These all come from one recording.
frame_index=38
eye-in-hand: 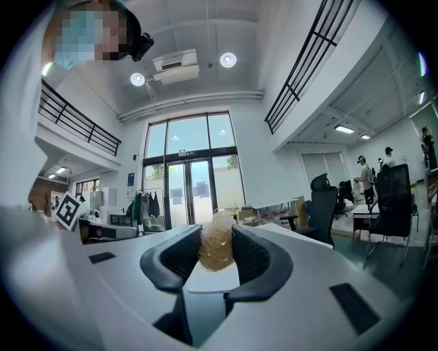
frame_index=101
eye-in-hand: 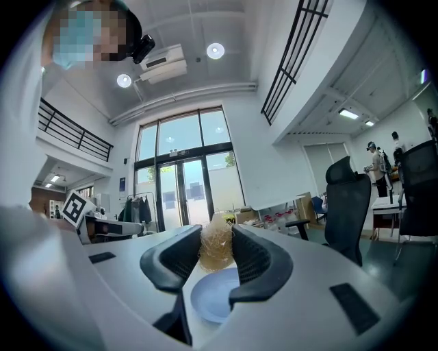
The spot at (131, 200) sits 7.9 ft from the camera.
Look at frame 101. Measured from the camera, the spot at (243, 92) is 10.9 ft away.
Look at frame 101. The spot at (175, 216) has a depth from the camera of 9.0 ft.
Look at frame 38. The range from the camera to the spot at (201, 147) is 11.6 ft.
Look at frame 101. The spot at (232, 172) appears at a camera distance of 9.8 ft.
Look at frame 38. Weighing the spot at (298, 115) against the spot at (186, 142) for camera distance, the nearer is the spot at (298, 115).
